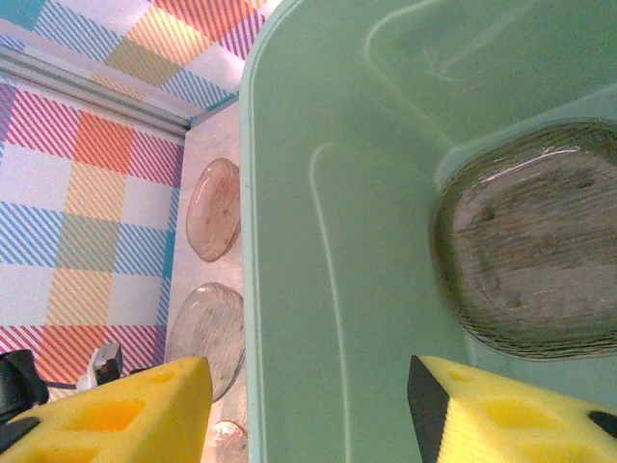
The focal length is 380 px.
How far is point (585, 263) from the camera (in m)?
0.24
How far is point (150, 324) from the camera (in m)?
0.68
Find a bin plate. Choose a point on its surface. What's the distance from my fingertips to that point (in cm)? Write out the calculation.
Where the fingertips would meet: pixel (310, 375), depth ≈ 9.3 cm
Bin plate: pixel (530, 241), depth ≈ 26.2 cm
Forward = object depth − fingertip depth = 26.2 − 9.3 = 16.9 cm
Right of the fingertips ≈ 15.7 cm
Down from the fingertips ≈ -2.9 cm
Distance = √(forward² + right² + down²) = √(16.9² + 15.7² + (-2.9)²) = 23.2 cm
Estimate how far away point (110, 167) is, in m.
0.65
